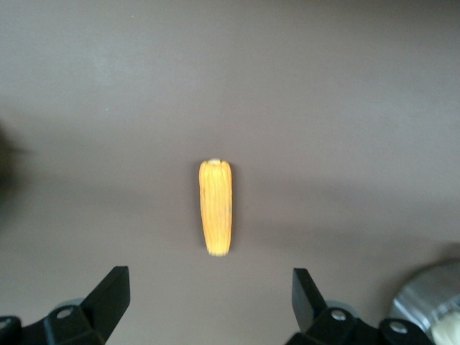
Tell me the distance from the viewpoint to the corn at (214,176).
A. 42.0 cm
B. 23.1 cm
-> A.
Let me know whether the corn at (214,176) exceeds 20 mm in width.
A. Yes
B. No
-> A.
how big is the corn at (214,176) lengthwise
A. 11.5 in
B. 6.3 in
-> B.
